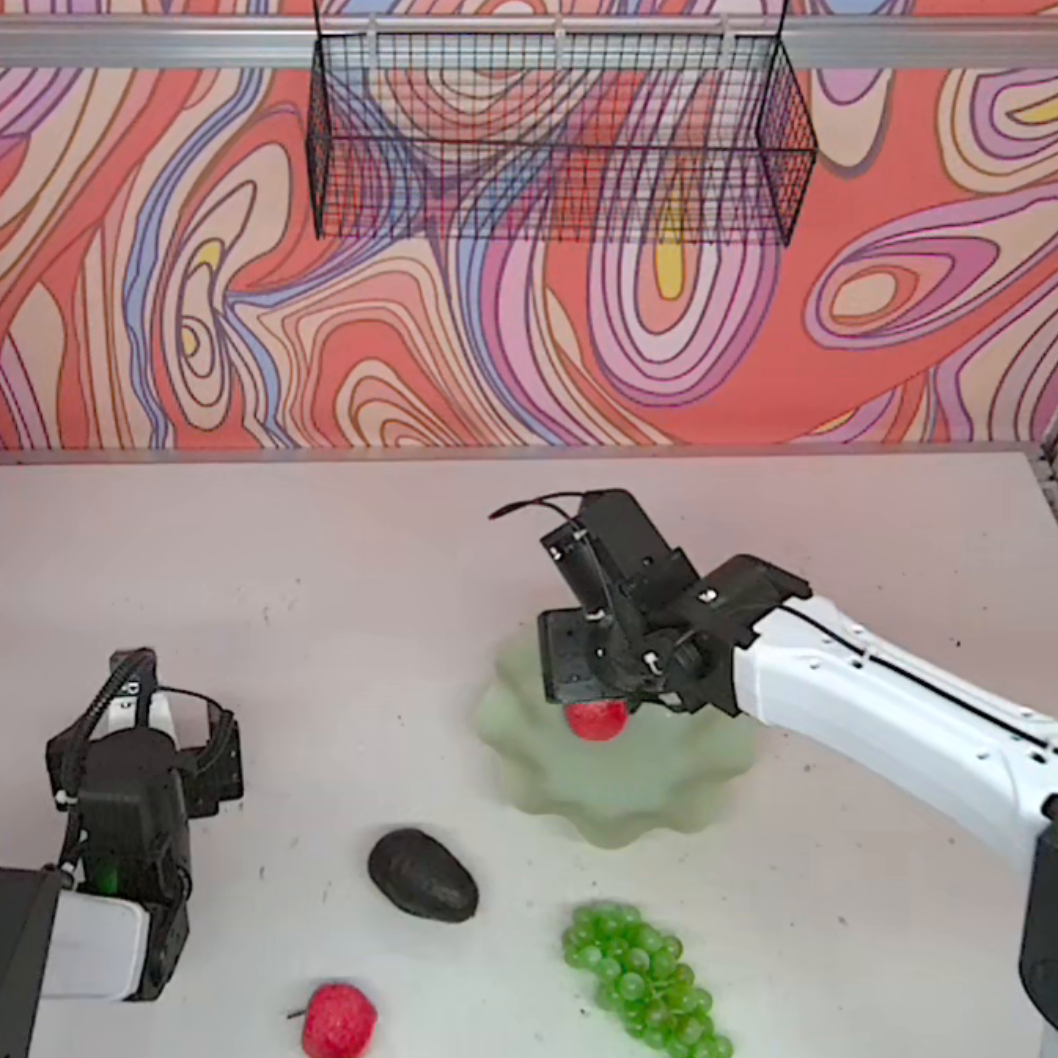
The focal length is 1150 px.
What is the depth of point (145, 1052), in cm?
86.6
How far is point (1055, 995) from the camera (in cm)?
51.7
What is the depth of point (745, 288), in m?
1.140
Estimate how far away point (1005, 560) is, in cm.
116.3
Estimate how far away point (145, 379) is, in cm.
120.5
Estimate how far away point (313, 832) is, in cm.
95.3
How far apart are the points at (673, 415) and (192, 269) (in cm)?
52.7
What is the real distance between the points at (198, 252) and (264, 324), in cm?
10.0
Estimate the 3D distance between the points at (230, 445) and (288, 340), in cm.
15.1
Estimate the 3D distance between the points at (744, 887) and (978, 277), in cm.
63.7
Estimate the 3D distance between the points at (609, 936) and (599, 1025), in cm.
6.5
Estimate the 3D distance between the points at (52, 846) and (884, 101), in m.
0.897
